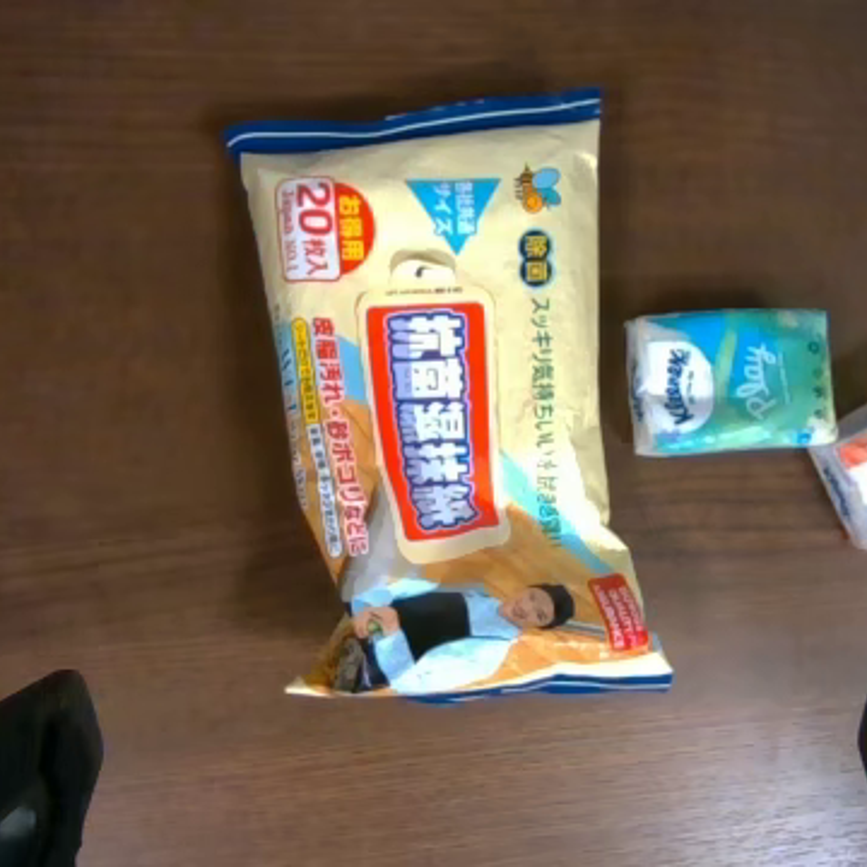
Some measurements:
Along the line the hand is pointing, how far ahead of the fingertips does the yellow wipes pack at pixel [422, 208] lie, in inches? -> 8.3 inches
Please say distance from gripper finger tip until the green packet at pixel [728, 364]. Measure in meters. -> 0.230 meters
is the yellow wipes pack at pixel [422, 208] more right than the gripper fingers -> no
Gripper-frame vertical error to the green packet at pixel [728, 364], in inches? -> down 1.4 inches
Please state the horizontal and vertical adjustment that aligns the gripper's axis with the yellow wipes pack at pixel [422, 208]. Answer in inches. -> left 0.8 inches, up 0.9 inches
